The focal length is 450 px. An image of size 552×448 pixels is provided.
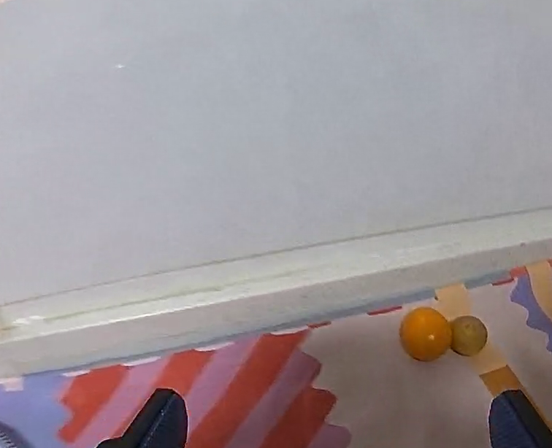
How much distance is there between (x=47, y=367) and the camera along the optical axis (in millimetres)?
275

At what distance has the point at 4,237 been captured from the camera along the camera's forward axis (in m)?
0.240

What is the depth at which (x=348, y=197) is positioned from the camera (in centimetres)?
28.0

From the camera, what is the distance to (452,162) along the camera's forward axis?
0.920ft

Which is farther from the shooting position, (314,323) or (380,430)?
(314,323)

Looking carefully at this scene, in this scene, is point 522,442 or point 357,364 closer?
point 522,442

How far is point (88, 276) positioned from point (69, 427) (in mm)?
99

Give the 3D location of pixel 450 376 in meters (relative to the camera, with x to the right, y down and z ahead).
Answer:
(0.113, 0.099, 0.264)

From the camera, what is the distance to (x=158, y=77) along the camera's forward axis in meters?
0.217

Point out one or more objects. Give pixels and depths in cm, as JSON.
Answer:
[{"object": "green fruit", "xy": [468, 335], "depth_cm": 26.7}]

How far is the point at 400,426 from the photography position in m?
0.237

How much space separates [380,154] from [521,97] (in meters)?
0.109

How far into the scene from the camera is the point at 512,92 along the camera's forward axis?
0.850 feet

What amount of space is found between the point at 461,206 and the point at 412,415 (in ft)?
0.498

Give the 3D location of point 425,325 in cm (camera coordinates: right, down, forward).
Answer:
(9.6, 6.5, 27.2)

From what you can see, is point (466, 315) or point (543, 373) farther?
point (466, 315)

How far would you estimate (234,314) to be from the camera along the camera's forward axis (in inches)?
11.37

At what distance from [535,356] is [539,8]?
0.240 meters
